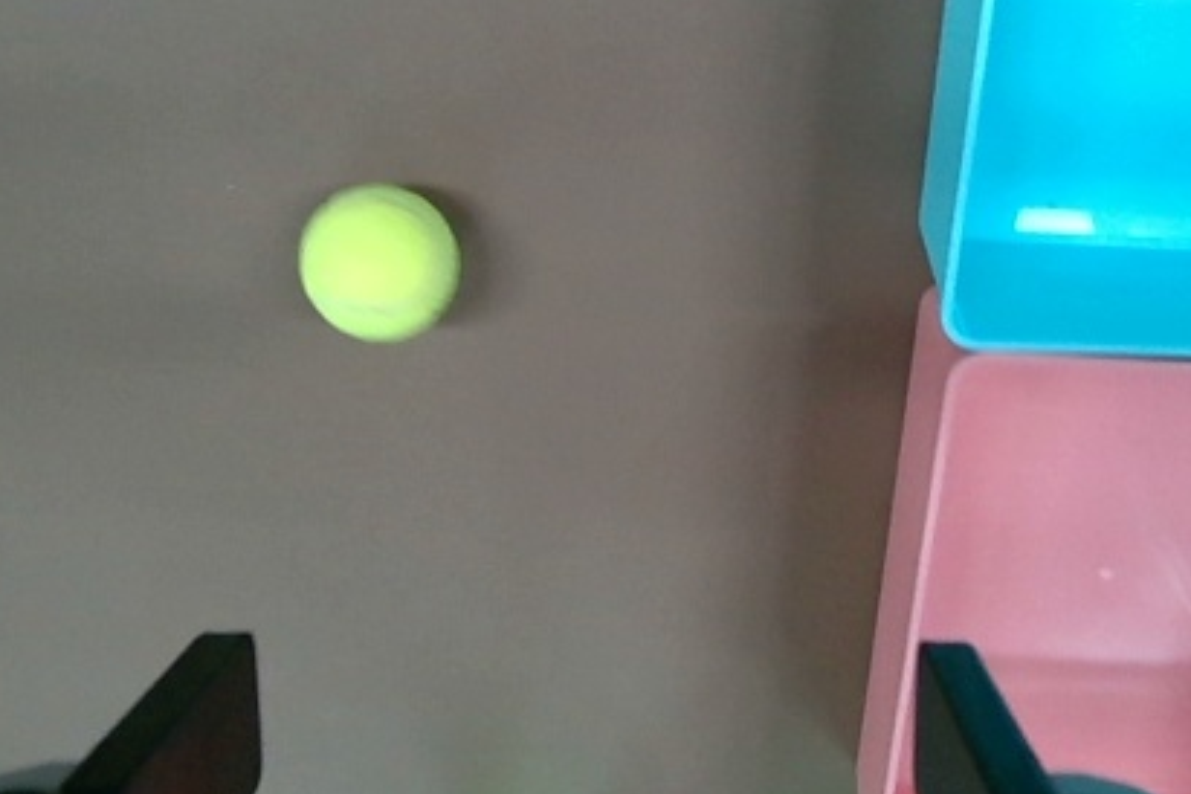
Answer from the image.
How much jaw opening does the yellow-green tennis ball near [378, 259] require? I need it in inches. 2.7 inches
